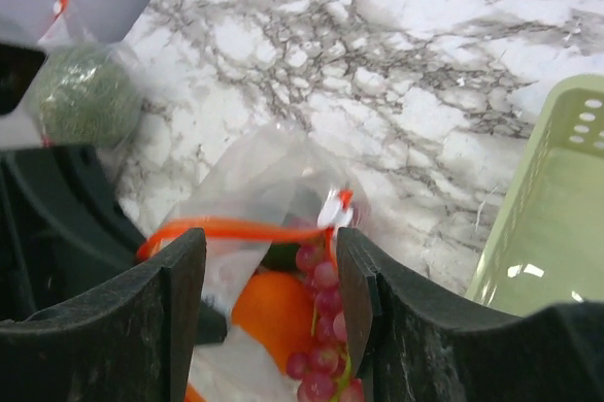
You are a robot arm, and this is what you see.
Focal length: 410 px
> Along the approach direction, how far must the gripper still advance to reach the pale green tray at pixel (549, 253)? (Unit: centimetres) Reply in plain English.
The pale green tray is 6.0 centimetres ahead.
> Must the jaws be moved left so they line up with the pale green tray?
no
